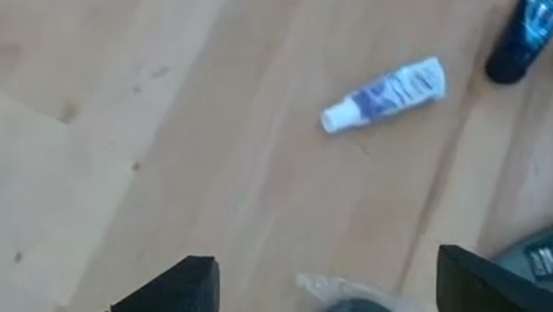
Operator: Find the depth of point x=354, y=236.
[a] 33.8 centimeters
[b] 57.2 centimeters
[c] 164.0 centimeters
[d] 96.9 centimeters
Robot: a
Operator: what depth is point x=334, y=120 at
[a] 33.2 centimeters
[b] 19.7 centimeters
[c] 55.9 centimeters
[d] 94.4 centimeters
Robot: a
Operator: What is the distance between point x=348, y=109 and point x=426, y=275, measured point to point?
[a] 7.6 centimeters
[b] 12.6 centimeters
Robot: b
